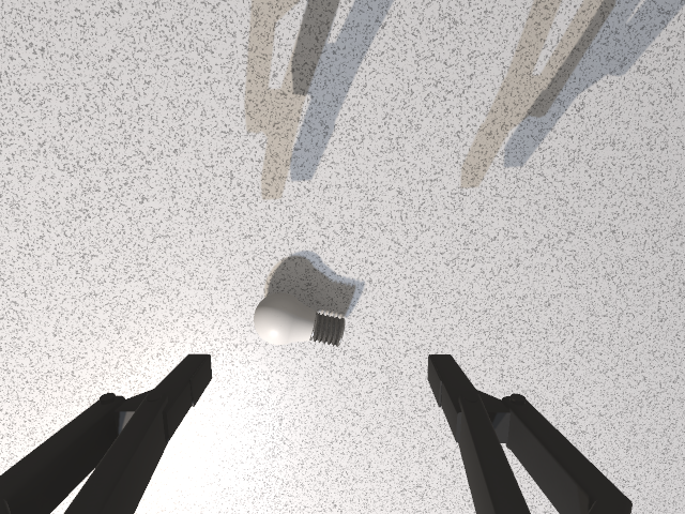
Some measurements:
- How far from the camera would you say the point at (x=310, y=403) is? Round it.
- 26 centimetres
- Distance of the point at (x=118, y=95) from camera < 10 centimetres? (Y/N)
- N
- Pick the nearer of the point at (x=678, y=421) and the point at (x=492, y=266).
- the point at (x=492, y=266)
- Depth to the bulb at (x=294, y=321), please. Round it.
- 21 centimetres
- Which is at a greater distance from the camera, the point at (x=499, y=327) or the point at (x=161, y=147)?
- the point at (x=499, y=327)
